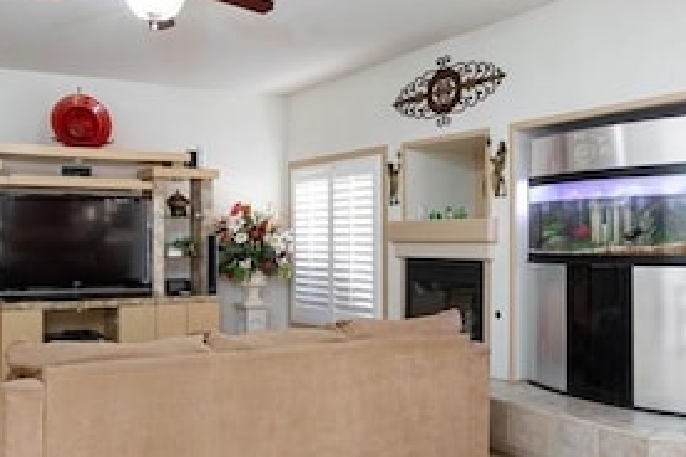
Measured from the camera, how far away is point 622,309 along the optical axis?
4.37 metres

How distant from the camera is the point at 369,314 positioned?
6.42 m

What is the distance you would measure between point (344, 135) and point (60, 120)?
7.92 ft

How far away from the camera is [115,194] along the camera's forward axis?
6464 millimetres

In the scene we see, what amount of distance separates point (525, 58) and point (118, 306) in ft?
12.3

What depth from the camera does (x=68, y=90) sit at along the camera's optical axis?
666 cm

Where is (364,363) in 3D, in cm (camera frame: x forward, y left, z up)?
(359, -9, -64)

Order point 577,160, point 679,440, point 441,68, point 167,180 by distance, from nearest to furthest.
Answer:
point 679,440 → point 577,160 → point 441,68 → point 167,180

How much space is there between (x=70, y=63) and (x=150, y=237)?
5.21 feet

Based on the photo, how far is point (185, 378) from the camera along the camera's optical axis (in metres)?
3.13

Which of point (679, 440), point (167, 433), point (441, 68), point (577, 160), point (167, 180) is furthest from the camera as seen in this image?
point (167, 180)

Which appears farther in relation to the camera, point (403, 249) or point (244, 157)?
point (244, 157)

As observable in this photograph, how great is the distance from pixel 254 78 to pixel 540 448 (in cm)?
405

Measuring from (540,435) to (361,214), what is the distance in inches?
107

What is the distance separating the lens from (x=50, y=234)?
243 inches

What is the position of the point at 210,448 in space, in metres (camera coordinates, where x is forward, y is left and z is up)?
(3.19, 0.57, -0.93)

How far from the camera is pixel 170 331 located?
644cm

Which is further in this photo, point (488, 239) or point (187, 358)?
point (488, 239)

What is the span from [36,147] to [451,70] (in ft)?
11.1

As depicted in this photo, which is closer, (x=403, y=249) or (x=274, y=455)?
(x=274, y=455)

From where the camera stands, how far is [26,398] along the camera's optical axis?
2.79m

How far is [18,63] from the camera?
6.17 m

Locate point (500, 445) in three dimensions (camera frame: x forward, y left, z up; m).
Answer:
(4.60, -0.94, -1.31)
